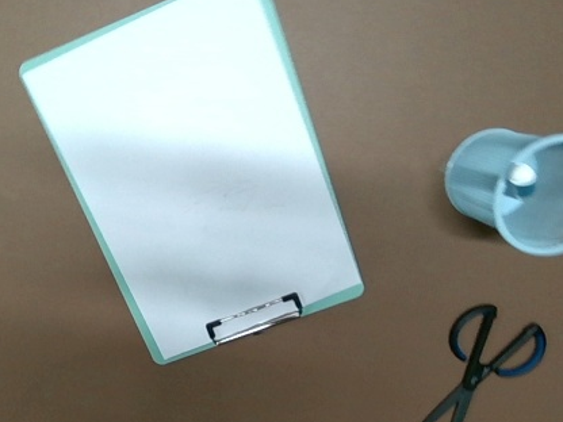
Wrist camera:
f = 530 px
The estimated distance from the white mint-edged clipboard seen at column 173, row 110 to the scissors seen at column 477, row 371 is 39.4 cm.
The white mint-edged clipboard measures 22.1 cm across.
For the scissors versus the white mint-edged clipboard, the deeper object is the scissors.
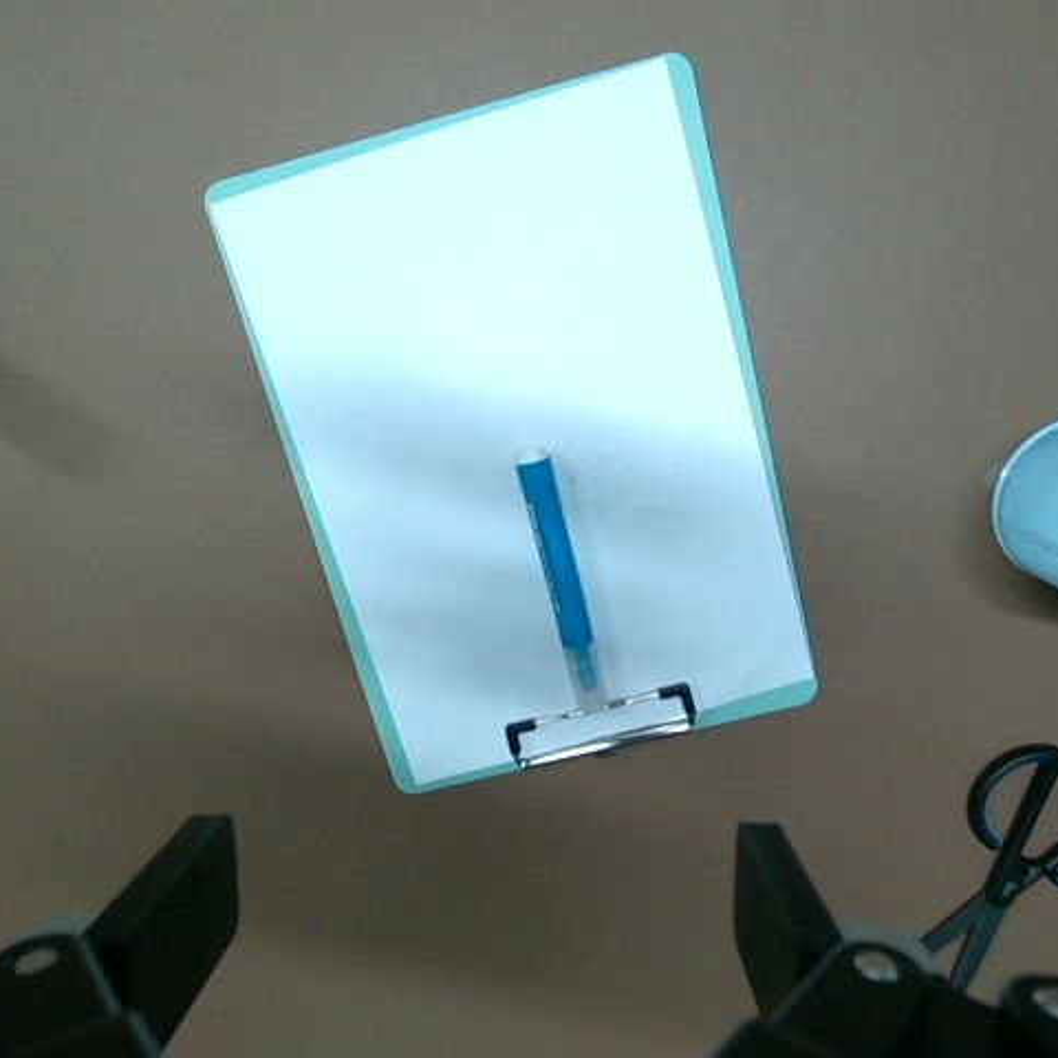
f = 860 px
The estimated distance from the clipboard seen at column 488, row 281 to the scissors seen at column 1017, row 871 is 40.4 cm.
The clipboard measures 22.2 cm across.
